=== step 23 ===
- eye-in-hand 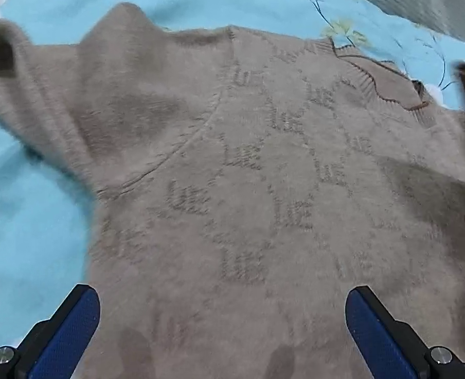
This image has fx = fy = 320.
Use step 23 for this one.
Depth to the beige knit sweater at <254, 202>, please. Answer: 18.6 cm
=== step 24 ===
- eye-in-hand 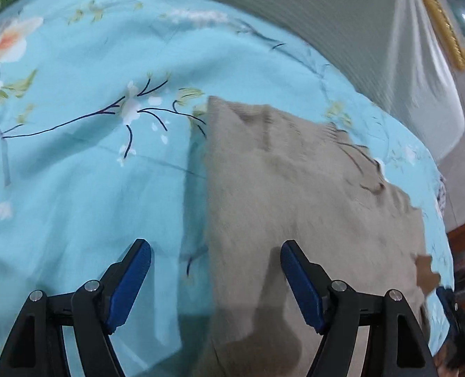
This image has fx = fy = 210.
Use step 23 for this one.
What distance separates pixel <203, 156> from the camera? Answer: 19.5 cm
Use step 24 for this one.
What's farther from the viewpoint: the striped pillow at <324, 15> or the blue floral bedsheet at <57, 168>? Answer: The striped pillow
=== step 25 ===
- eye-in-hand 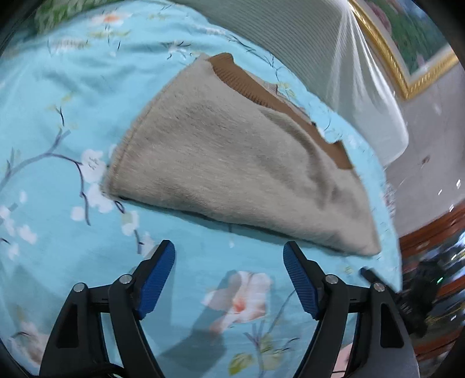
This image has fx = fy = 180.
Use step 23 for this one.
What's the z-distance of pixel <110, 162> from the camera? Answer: 17.4 cm
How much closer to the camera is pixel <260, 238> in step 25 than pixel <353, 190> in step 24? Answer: 5.2 cm
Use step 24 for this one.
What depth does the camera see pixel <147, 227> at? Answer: 11.5 cm
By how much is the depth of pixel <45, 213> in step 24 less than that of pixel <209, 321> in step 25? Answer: 2.8 cm
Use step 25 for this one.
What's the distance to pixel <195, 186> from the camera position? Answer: 12.9 cm
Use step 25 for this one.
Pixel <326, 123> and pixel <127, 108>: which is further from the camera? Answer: Pixel <326, 123>
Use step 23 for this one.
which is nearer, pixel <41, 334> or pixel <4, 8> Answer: Pixel <41, 334>
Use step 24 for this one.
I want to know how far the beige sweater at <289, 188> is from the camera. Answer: 15.5 cm
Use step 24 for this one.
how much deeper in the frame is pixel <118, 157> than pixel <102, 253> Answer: 2.2 cm
